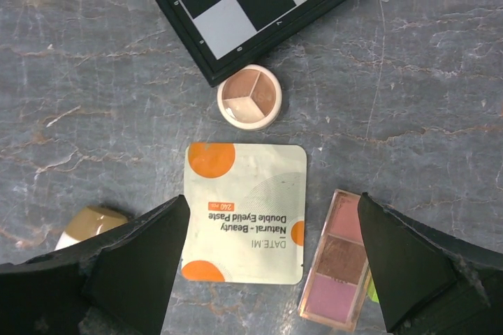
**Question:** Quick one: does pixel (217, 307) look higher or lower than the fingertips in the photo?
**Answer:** lower

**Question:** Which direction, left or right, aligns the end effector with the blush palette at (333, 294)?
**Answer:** right

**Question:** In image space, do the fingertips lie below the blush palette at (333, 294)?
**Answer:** no

